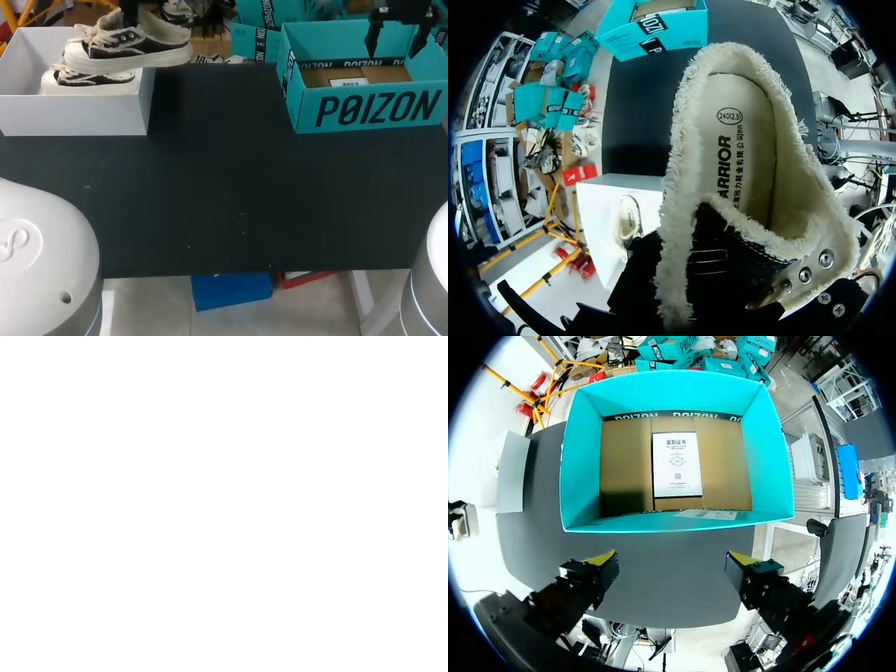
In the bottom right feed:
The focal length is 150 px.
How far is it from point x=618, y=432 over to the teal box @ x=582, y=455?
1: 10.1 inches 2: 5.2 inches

2: 5.2 inches

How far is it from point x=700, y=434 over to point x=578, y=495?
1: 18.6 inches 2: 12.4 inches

2: 12.4 inches

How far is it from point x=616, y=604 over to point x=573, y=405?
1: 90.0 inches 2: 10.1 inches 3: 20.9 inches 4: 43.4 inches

3: 20.9 inches

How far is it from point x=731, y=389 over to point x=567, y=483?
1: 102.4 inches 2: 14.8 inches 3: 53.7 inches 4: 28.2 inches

2: 14.8 inches

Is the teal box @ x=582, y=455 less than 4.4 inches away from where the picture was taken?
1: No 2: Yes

1: No

